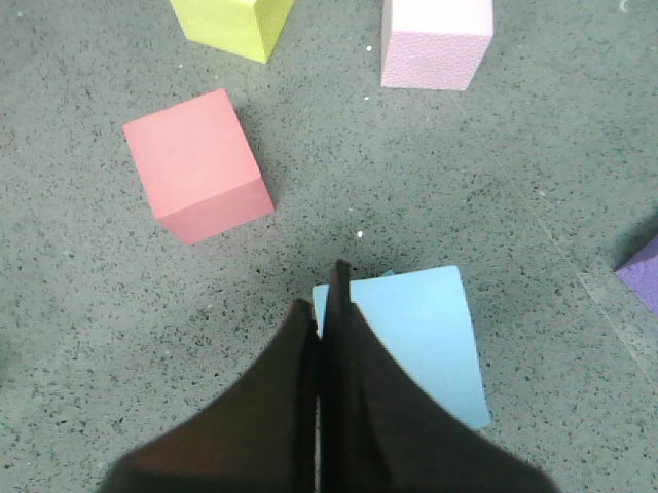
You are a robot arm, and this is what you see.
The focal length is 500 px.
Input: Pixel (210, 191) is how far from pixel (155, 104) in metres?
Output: 0.119
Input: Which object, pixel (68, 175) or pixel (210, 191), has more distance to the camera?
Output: pixel (68, 175)
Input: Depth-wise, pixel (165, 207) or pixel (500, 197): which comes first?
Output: pixel (165, 207)
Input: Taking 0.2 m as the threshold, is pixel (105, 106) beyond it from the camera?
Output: Yes
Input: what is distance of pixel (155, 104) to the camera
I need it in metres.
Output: 0.351
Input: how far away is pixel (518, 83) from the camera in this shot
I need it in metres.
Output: 0.355
